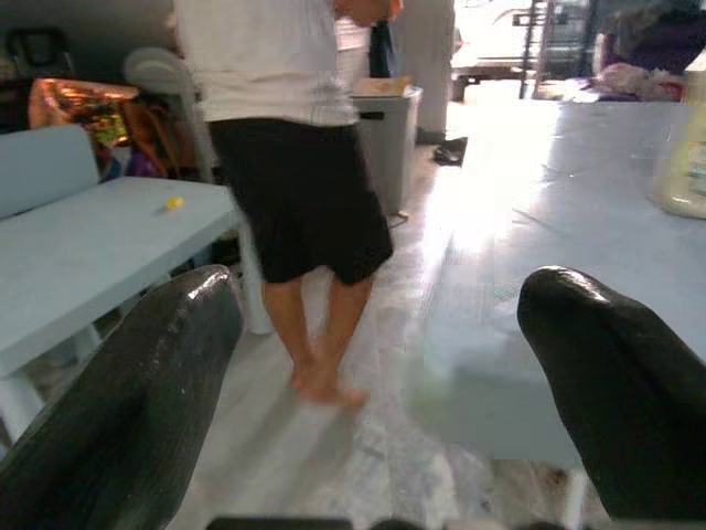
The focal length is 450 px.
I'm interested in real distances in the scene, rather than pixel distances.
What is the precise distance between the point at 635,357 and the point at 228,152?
0.853 metres

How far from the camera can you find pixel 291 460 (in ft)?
3.265

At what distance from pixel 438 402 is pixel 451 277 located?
0.289 ft

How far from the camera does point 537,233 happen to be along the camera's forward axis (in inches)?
12.23

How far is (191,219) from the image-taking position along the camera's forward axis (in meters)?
1.059

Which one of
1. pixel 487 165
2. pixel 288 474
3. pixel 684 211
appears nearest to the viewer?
pixel 684 211

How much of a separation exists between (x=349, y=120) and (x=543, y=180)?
0.503 metres

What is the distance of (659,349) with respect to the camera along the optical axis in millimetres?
67

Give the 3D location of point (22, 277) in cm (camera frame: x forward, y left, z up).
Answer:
(84.6, 63.1, -2.4)

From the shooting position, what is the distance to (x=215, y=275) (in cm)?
9.2

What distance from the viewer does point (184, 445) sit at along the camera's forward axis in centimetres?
7.3

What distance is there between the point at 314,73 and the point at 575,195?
54.0 cm

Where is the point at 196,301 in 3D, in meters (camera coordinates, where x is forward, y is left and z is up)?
(0.080, 0.028, -0.007)

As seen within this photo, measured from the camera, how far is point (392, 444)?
3.386 ft

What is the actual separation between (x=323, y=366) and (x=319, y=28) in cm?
71.3

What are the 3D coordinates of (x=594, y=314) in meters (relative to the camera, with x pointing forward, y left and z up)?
(0.077, -0.041, -0.008)

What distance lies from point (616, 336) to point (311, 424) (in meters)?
1.089

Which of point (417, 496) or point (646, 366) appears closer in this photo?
point (646, 366)

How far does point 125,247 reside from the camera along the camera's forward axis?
0.940 m

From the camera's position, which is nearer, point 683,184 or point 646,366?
point 646,366

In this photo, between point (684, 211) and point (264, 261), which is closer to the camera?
point (684, 211)

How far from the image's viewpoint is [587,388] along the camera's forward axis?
78mm

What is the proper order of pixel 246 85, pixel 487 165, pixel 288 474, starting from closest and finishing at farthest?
1. pixel 487 165
2. pixel 246 85
3. pixel 288 474
